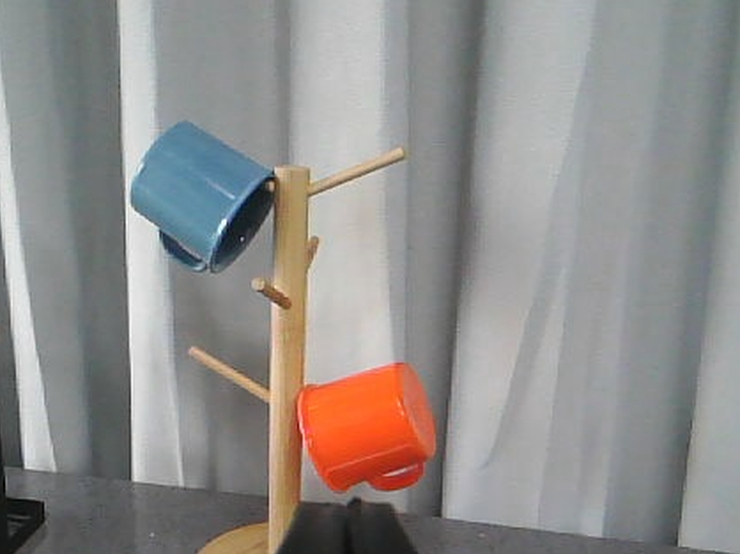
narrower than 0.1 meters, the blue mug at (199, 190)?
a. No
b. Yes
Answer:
b. Yes
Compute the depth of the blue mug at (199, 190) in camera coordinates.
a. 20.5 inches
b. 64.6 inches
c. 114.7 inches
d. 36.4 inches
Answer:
a. 20.5 inches
